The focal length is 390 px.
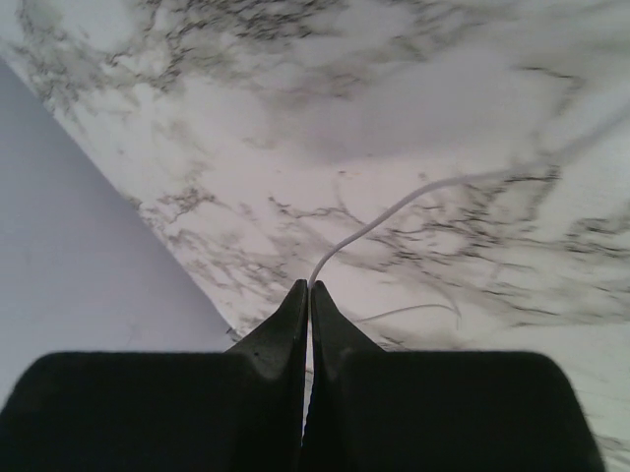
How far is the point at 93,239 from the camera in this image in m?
0.41

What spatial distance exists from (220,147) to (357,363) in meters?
0.20

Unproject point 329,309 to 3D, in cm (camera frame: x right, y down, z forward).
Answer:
(0.4, 2.0, 10.9)

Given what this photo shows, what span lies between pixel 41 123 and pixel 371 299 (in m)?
0.35

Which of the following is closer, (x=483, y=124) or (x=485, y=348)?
(x=483, y=124)

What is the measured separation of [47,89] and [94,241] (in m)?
0.16

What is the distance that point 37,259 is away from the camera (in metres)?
0.38

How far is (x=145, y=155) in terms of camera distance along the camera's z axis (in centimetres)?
28.8

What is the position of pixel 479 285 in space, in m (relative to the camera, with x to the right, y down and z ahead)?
(0.073, 0.021, 0.169)

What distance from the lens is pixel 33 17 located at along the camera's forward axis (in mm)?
242

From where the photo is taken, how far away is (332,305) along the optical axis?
0.11m

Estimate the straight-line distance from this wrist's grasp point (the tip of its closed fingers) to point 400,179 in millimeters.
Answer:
58

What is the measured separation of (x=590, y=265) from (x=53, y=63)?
343mm

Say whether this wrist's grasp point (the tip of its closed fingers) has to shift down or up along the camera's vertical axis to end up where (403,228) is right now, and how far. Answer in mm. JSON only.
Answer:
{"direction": "up", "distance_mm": 22}

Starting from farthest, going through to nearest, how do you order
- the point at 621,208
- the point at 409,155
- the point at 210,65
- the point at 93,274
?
the point at 93,274 > the point at 210,65 > the point at 409,155 > the point at 621,208

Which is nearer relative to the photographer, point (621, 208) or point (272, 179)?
point (621, 208)

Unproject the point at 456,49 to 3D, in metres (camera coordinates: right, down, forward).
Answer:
(0.040, -0.053, 0.108)

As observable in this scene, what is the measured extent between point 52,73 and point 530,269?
338 mm

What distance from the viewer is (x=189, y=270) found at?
1.441 feet

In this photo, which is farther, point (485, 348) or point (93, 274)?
point (93, 274)

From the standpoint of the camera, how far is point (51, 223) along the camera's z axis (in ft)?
1.25

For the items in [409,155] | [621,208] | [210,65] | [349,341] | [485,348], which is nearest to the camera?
[349,341]

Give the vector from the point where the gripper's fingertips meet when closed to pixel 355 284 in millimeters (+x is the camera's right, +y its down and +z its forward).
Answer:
(31, 11, 83)

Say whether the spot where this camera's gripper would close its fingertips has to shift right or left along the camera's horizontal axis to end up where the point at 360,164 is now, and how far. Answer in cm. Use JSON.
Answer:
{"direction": "right", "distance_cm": 2.6}

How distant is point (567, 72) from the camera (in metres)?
0.10

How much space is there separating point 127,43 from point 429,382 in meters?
0.23

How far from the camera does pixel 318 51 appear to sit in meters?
0.14
